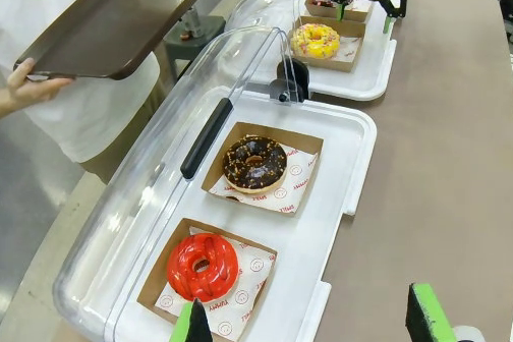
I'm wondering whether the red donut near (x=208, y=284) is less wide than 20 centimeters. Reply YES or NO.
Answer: YES
